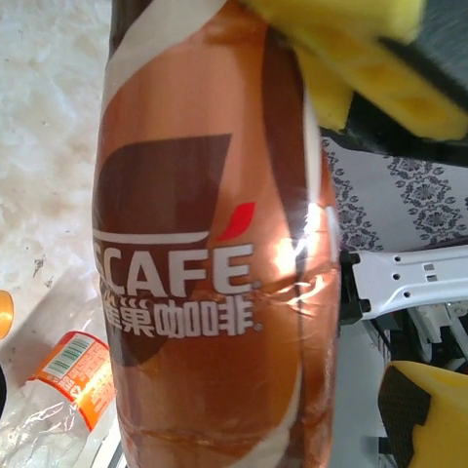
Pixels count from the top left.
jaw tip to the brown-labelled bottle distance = 4 cm
